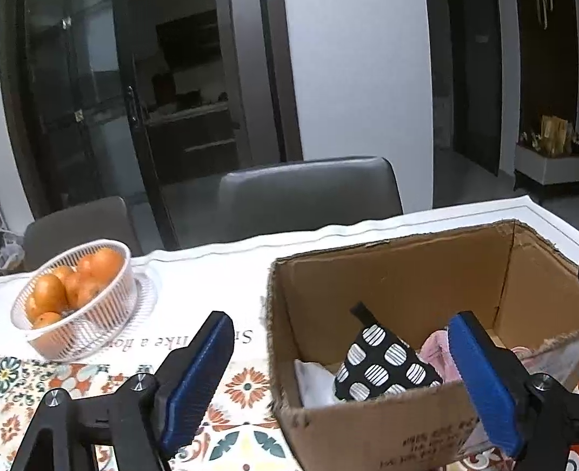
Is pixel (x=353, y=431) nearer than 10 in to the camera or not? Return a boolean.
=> True
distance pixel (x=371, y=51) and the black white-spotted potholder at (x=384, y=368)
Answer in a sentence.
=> A string stretched from pixel (x=371, y=51) to the black white-spotted potholder at (x=384, y=368) would measure 49.8 in.
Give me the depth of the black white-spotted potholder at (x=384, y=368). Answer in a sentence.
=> Relative to the camera, the black white-spotted potholder at (x=384, y=368) sits at a depth of 9.9 in.
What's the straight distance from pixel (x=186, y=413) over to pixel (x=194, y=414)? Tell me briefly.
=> The straight-line distance between pixel (x=186, y=413) and pixel (x=194, y=414) is 0.2 in.
